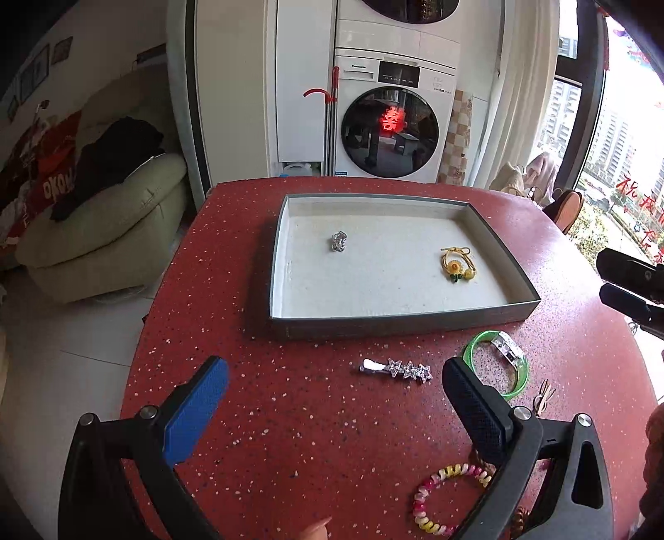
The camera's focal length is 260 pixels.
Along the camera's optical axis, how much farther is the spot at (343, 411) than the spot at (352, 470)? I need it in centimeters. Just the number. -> 3.2
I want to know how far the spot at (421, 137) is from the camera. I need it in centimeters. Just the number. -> 108.2
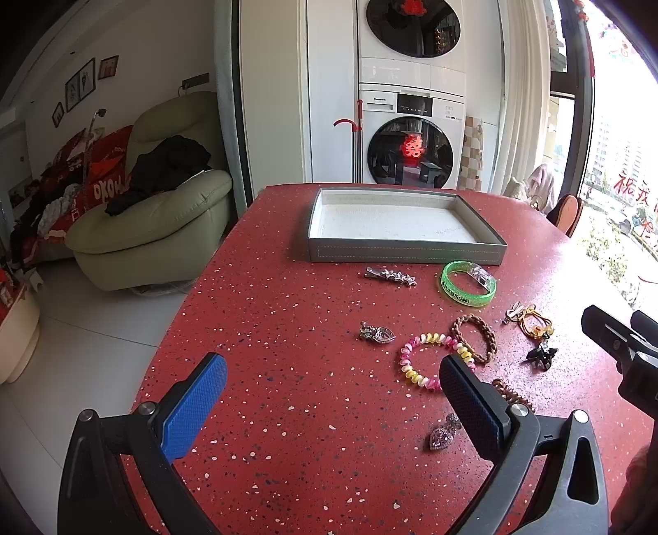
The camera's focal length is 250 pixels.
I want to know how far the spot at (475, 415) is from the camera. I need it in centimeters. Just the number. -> 7.0
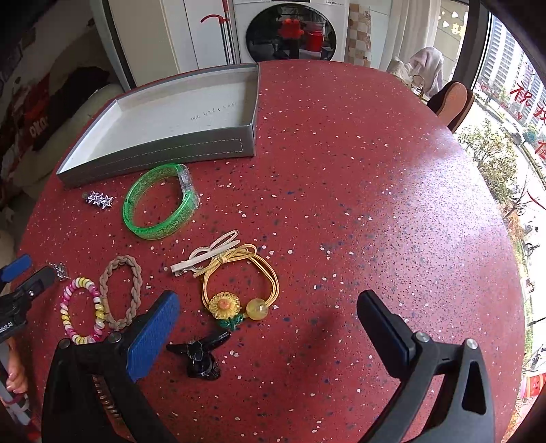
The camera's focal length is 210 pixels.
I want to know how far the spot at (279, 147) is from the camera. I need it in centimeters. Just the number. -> 21.7
